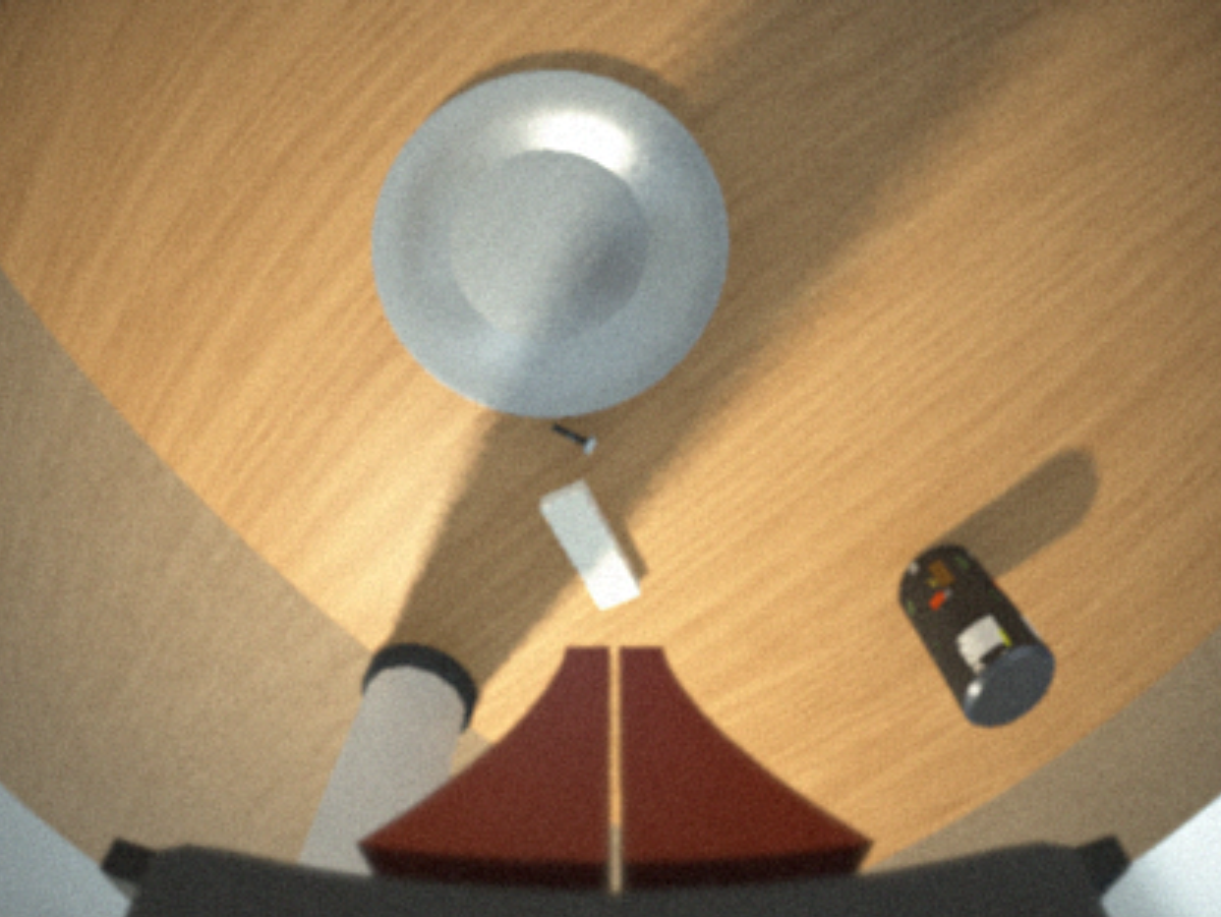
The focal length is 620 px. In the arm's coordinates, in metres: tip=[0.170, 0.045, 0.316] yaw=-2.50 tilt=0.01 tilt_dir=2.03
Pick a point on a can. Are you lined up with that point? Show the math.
Can: pixel (974, 638)
Going straight down, the gripper lands at: (614, 335)
Gap right in the picture ≈ 0.209 m
Gap up in the picture ≈ -0.145 m
Picture right, in the arm's axes = (cos(yaw), sin(yaw)) = (cos(-2.50), sin(-2.50)) = (-0.801, -0.598)
Picture up, in the arm's axes = (-sin(yaw), cos(yaw)) = (0.598, -0.801)
Move = gap right × picture right + gap up × picture up = 0.209 × (-0.801, -0.598) + (-0.145) × (0.598, -0.801) = (-0.254, -0.009) m
New position = tip + move = (0.170, 0.045) + (-0.254, -0.009) = (-0.084, 0.036) m
Distance to move = √((-0.254)² + (-0.009)²) = 0.254 m
Lined up (within 0.02 m)? 0.254 ≥ 0.02, so no
